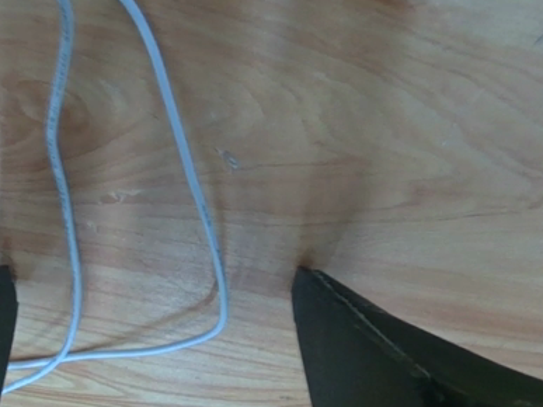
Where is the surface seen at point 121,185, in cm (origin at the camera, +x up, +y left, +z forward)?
(0.4, 3.3, 13.0)

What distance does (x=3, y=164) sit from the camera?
0.123 meters

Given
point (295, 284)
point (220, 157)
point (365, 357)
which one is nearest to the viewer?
point (365, 357)

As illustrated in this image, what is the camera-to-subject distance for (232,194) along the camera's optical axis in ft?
0.446

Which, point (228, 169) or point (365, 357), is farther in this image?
point (228, 169)

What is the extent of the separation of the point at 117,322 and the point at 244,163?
0.195ft

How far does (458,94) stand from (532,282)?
0.062 meters

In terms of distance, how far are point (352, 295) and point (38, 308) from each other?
0.267ft

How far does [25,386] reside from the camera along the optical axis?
0.557 feet

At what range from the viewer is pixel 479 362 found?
9.2 centimetres

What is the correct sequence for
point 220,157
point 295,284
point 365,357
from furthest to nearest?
point 295,284
point 220,157
point 365,357

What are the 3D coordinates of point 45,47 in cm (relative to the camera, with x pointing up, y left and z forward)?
(3.0, 4.3, 10.9)

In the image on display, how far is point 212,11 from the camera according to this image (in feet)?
0.361

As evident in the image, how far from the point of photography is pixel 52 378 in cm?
16.9

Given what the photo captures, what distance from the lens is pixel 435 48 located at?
12.1 cm

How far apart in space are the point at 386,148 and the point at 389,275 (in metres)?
0.038

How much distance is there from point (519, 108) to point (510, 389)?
2.72 inches

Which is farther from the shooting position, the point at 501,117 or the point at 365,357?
the point at 501,117

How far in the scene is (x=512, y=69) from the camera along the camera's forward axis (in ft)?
0.414

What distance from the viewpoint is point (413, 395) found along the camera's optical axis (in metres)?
0.086

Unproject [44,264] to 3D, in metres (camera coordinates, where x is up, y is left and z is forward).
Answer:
(-0.015, 0.056, 0.141)

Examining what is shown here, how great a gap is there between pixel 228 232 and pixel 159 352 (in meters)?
0.048

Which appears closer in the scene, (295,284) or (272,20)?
(272,20)
